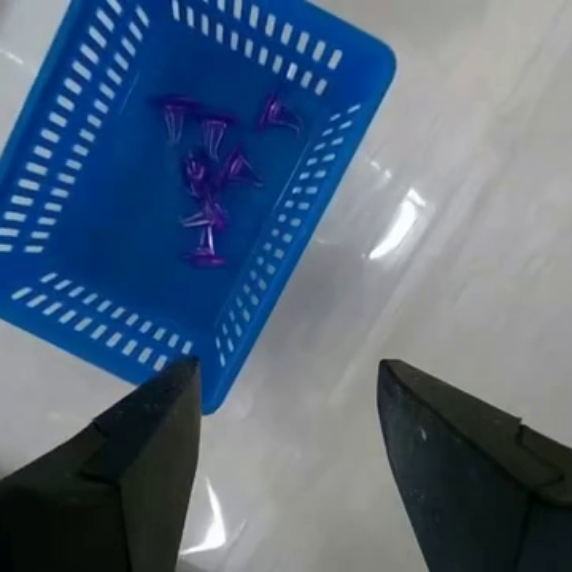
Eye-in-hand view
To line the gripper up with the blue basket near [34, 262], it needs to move 10.4 cm left.
